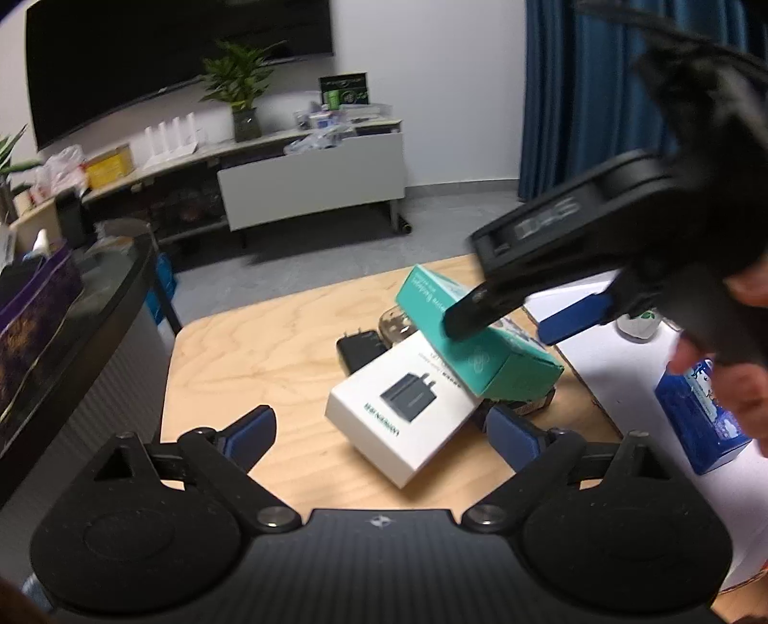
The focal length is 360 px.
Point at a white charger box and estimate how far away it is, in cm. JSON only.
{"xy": [403, 403], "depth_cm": 17.7}
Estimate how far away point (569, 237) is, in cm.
9.8
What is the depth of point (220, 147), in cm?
106.4
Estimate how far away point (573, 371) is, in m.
0.259
